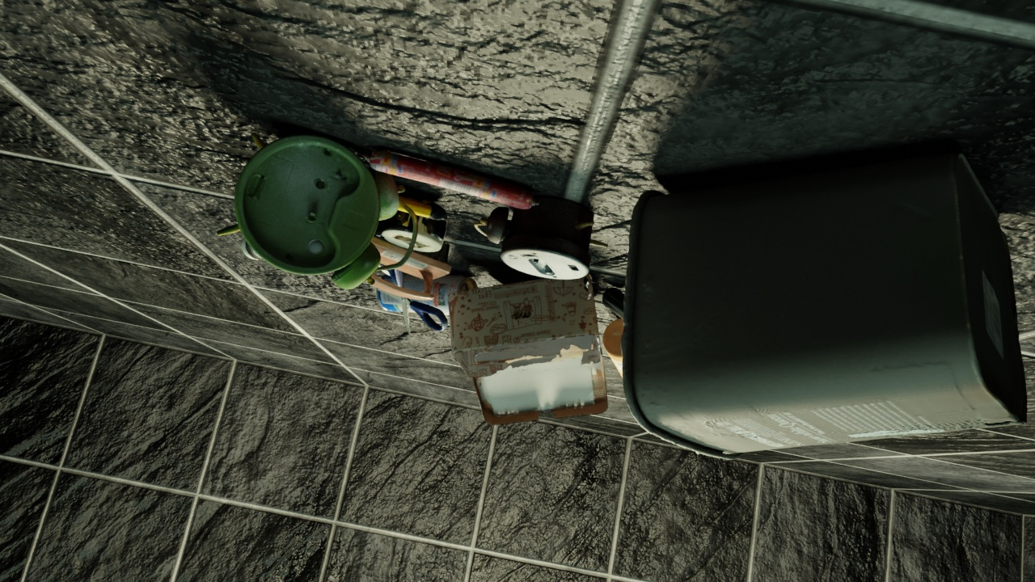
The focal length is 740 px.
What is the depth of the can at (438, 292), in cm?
99.1
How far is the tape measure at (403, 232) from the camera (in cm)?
76.0
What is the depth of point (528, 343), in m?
0.904
